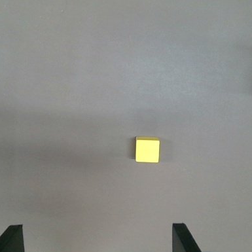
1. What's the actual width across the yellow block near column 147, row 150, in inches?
Looks like 2.1 in.
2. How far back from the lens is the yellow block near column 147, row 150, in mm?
It's roughly 553 mm from the lens.
